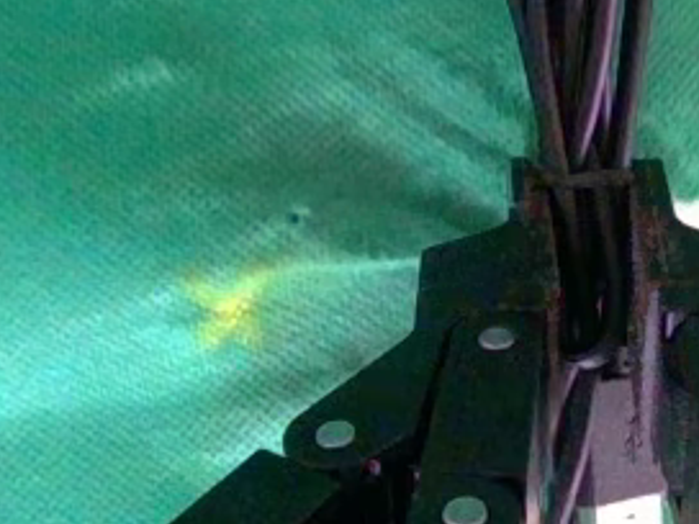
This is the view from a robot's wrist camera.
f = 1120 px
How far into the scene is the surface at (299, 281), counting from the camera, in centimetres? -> Around 17.0 cm
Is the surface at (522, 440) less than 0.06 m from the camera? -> No
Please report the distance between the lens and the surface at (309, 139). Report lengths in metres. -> Around 0.167 m
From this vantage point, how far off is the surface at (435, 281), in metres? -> Around 0.129 m
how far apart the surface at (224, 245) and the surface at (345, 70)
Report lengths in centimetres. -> Around 3.1 cm
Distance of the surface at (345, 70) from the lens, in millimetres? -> Around 165 mm
